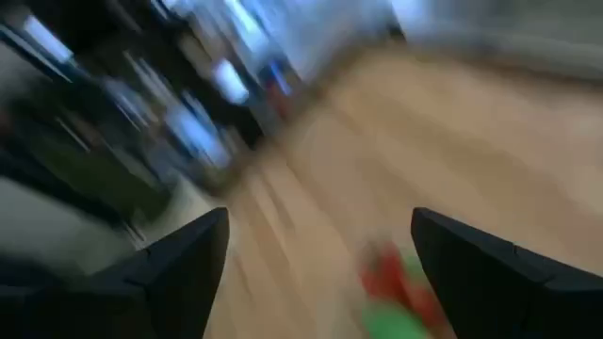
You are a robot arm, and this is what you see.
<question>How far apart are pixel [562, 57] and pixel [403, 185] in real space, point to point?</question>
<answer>Approximately 0.310 m</answer>
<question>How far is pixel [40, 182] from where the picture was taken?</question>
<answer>Approximately 0.615 m</answer>
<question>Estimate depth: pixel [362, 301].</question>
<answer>Approximately 0.430 m</answer>
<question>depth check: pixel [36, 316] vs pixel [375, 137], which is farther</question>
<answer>Pixel [375, 137]</answer>
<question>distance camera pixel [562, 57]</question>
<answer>Approximately 0.470 m</answer>
